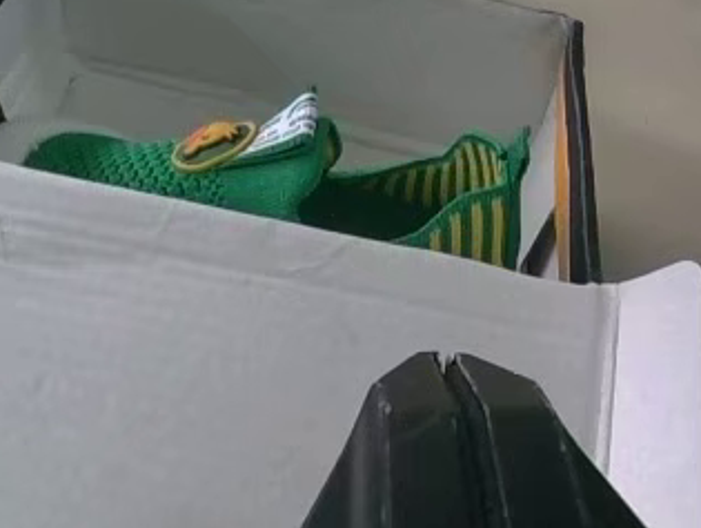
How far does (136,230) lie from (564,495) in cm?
14.2

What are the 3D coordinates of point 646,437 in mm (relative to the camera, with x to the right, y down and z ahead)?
(56, 33, 162)

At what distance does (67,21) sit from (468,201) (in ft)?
0.49

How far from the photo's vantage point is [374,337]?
0.578ft

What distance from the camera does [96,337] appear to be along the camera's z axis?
0.17m

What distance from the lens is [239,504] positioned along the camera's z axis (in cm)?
14.8

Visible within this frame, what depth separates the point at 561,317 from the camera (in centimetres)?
18.1

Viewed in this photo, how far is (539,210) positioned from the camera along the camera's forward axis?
24.3 cm

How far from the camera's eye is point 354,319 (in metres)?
0.18

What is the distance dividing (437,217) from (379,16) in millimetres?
80

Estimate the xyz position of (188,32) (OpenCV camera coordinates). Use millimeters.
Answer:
(-52, -74, 289)

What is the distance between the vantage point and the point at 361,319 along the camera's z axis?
18.1cm

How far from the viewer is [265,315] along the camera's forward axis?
0.18 m

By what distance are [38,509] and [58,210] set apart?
0.06 meters

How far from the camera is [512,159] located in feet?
0.82

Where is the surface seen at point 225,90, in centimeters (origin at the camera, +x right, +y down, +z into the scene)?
(-4.1, -5.7, 29.7)
